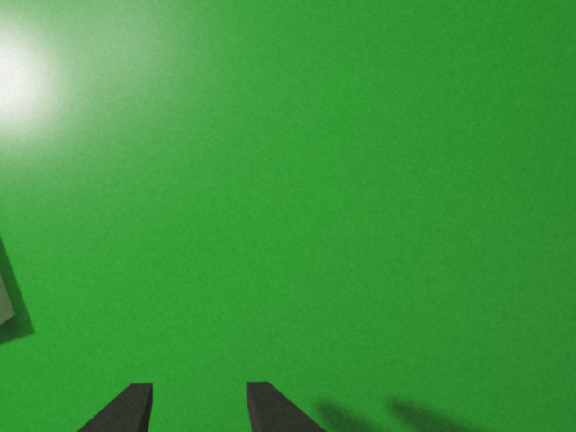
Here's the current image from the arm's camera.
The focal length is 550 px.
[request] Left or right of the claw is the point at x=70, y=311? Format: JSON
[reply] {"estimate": "left"}
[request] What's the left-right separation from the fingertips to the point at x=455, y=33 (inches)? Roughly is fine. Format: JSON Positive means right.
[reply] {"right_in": 6}
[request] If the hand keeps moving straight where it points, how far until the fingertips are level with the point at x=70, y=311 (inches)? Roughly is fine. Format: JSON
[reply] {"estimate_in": 6}
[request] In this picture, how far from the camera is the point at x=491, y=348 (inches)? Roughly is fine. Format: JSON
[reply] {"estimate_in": 12}
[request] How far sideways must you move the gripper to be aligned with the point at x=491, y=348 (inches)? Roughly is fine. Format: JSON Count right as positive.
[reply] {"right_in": 7}
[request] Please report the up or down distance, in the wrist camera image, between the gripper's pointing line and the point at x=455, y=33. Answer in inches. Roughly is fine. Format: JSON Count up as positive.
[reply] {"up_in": 6}
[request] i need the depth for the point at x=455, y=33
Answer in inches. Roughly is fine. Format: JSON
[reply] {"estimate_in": 12}
